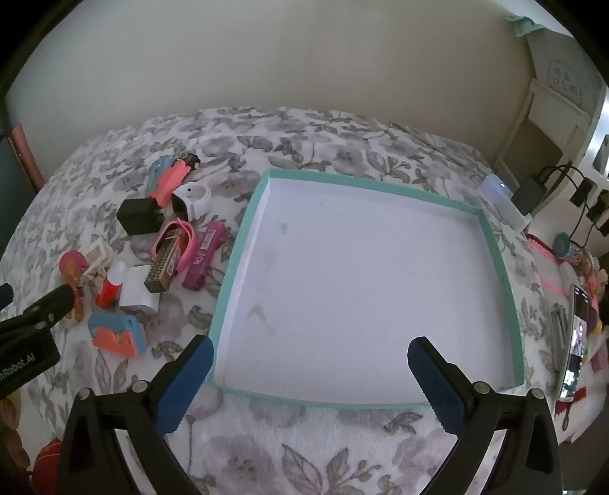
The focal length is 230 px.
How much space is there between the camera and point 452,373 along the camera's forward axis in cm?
6.6

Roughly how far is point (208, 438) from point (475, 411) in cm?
18.7

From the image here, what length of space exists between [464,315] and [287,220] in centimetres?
21.8

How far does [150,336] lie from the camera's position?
18.0cm

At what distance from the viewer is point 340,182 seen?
0.26 m

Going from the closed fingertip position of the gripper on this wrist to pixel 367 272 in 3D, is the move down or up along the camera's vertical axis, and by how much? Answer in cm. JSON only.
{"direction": "up", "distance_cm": 3.2}

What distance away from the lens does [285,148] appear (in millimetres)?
327

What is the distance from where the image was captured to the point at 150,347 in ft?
0.57

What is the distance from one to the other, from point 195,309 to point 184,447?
0.13m

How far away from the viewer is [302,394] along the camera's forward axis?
0.17 meters

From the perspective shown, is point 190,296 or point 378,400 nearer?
point 378,400

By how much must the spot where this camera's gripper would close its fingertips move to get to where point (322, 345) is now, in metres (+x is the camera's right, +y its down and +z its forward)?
(0.011, 0.028, 0.057)

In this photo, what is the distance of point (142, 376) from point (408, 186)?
398 mm

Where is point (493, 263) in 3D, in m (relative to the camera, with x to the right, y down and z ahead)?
(0.229, -0.006, 0.225)

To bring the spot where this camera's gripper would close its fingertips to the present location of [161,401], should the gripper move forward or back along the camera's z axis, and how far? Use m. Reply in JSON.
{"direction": "back", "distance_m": 0.075}

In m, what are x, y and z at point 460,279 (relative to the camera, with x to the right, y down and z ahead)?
(0.171, 0.013, 0.224)

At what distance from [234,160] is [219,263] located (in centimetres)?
18.1

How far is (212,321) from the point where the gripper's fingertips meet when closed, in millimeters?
80

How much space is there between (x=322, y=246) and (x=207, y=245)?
11.8cm

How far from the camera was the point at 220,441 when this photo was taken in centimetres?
14.0

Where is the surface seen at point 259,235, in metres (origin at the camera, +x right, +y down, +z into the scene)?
(-0.051, -0.034, 0.240)

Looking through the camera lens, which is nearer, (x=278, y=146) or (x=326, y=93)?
(x=278, y=146)

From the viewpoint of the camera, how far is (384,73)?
1.174 feet

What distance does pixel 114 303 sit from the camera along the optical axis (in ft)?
0.63

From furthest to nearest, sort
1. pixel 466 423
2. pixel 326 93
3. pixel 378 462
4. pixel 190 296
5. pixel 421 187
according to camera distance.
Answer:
pixel 326 93, pixel 421 187, pixel 190 296, pixel 378 462, pixel 466 423

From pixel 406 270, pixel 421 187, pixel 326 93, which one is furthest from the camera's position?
pixel 326 93

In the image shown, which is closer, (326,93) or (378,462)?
(378,462)
